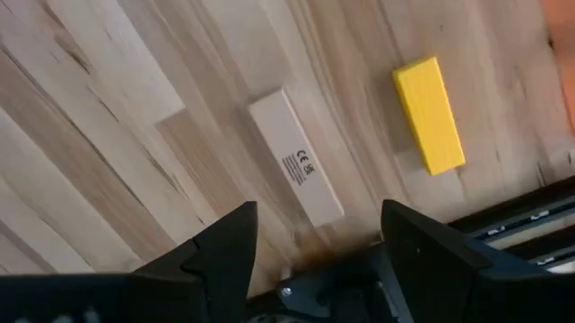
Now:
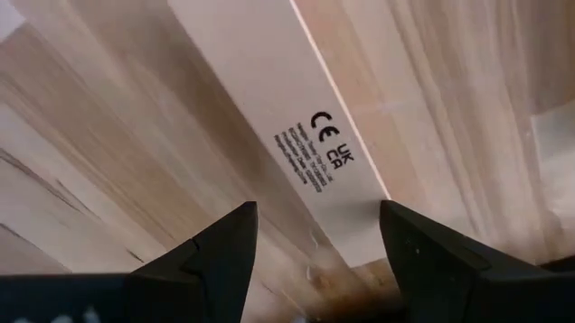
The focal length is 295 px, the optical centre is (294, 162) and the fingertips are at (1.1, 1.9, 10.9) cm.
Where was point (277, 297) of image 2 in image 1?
[274, 251]
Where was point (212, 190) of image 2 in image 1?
[249, 184]
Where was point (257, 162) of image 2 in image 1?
[271, 170]
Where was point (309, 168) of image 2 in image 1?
[296, 173]
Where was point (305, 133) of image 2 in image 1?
[294, 158]
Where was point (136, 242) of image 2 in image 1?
[202, 210]
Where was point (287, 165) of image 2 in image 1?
[286, 171]
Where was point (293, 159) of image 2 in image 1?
[289, 169]
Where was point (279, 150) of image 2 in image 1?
[283, 164]
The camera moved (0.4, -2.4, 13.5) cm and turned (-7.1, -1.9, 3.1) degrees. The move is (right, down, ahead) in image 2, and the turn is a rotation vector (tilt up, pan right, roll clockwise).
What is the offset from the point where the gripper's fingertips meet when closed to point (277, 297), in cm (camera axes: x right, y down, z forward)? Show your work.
Same point in image 1: (274, 251)
Lens distortion: small
Corrected for the turn = (274, 251) rotated by (7.1, 1.9, -3.1) degrees = (288, 213)
Disparity in y = 213 − 297 = -84 px
Pixels from centre = 213 − 162 = 51 px
Depth = (focal length × move down − pixels from centre × move ahead) ÷ disparity = (295 × (-2.4) − 51 × 13.5) ÷ (-84) = (-708 − 688.5) ÷ (-84) = -1396.5 ÷ (-84) = 16.6 cm
Right of the camera = (x − centre x) × depth ÷ focal length = (277 − 294) × 16.6 ÷ 295 = -1.0 cm
Down from the camera = (y − centre y) × depth ÷ focal length = (297 − 162) × 16.6 ÷ 295 = 7.6 cm
Offset = (right, down, depth) − fingertips = (-1.0, 7.6, 16.6) − (1.1, 1.9, 10.9) = (-2.1, 5.7, 5.7) cm
Is that point where the fingertips would close? no
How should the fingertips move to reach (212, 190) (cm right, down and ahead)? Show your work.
Same point in image 1: (249, 184)
Lens distortion: small
Corrected for the turn = (249, 184) rotated by (7.1, 1.9, -3.1) degrees = (259, 150)
Disparity in x = 259 − 212 = 47 px
Pixels from centre = 259 − 294 = -35 px
Depth = (focal length × move right − pixels from centre × move ahead) ÷ disparity = (295 × 0.4 − (-35) × 13.5) ÷ 47 = (118 − (-472.5)) ÷ 47 = 590.5 ÷ 47 = 12.6 cm
Right of the camera = (x − centre x) × depth ÷ focal length = (212 − 294) × 12.6 ÷ 295 = -3.5 cm
Down from the camera = (y − centre y) × depth ÷ focal length = (190 − 162) × 12.6 ÷ 295 = 1.2 cm
Offset = (right, down, depth) − fingertips = (-3.5, 1.2, 12.6) − (1.1, 1.9, 10.9) = (-4.6, -0.7, 1.7) cm
Is that point where the fingertips would close? no
